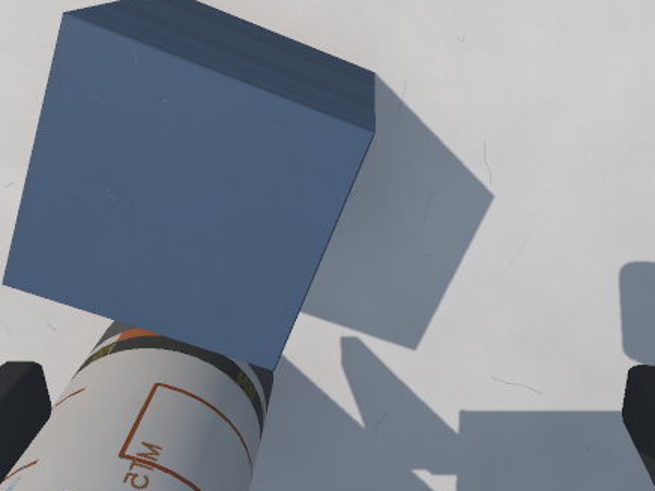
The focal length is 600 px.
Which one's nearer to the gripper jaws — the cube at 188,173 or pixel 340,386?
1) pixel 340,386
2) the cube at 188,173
2)
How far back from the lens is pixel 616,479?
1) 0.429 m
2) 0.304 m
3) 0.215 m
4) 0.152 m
3)
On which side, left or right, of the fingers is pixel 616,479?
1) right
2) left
1)
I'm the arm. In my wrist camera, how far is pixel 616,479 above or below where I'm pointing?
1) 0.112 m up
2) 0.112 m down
2)
